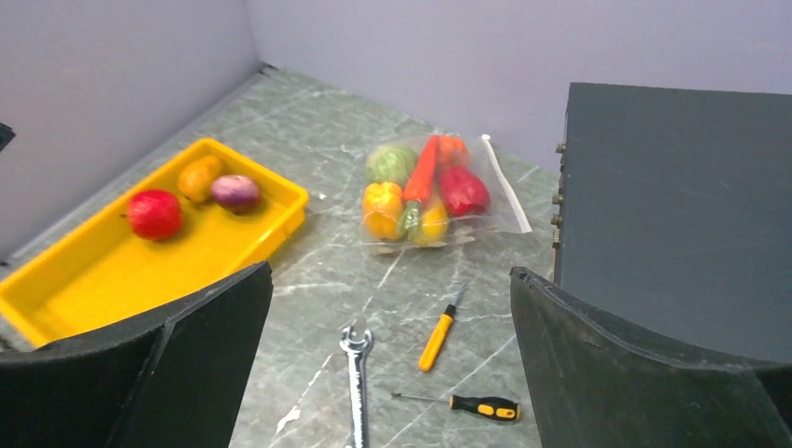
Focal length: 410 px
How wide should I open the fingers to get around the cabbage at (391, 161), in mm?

It's about 80 mm across.

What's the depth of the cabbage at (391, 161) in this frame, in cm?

Close to 64 cm.

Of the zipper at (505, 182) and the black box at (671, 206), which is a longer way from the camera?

That would be the zipper.

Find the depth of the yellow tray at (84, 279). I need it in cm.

61 cm from the camera.

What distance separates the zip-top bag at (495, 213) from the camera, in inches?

That's 27 in.

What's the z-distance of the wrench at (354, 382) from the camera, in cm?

The wrench at (354, 382) sits about 52 cm away.

